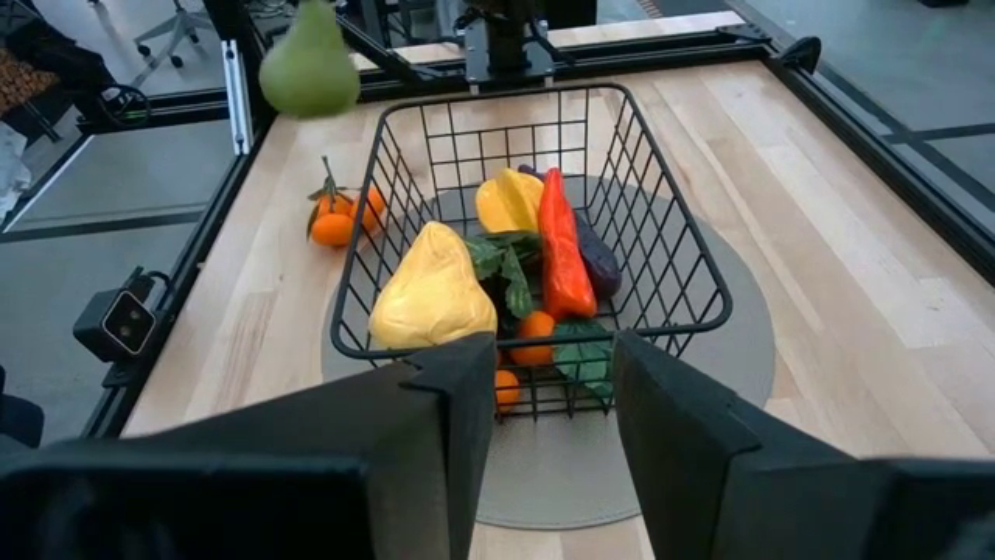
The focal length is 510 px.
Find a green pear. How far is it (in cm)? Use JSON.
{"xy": [308, 77], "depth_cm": 44.8}
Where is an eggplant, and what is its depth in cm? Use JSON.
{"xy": [599, 259], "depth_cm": 40.4}
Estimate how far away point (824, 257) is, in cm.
45.1
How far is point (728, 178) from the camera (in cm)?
54.8
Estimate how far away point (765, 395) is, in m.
0.358
